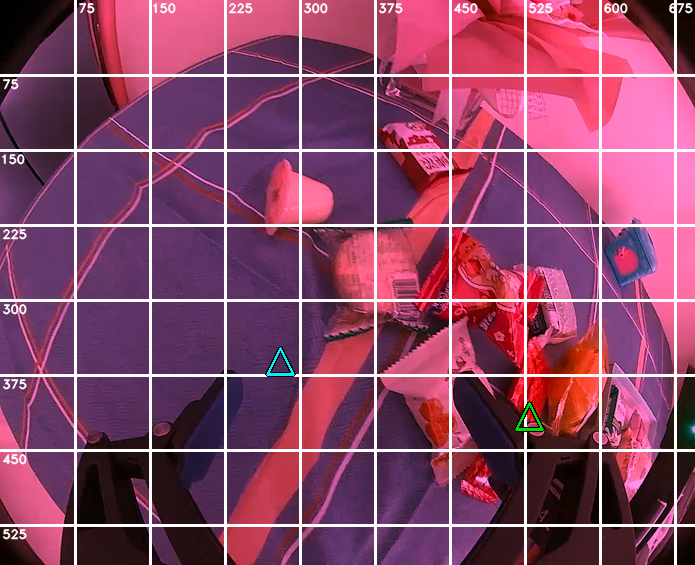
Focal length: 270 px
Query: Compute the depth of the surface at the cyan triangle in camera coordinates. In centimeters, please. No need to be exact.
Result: 14
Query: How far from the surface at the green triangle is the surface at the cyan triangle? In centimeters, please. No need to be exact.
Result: 17
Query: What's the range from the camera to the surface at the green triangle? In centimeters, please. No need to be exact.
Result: 14
